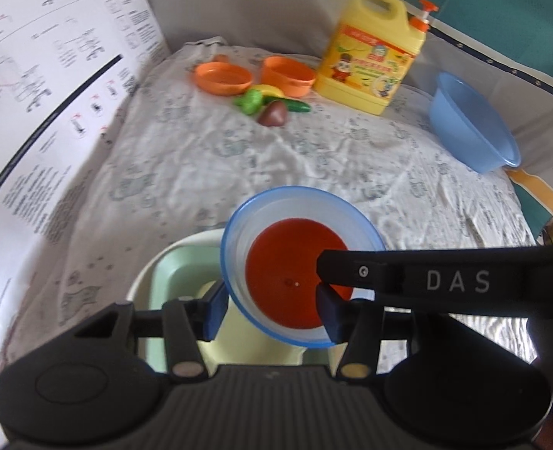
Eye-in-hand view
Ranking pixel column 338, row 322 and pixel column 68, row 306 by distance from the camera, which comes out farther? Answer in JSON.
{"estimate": "pixel column 68, row 306"}
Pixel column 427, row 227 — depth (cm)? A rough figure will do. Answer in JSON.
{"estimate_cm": 37}
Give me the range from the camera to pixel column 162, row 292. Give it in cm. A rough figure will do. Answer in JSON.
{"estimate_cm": 22}
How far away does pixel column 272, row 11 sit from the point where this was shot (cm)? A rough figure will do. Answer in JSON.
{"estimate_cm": 48}
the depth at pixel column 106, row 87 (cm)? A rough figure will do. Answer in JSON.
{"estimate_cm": 33}
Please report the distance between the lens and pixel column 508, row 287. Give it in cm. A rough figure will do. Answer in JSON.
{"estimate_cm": 5}
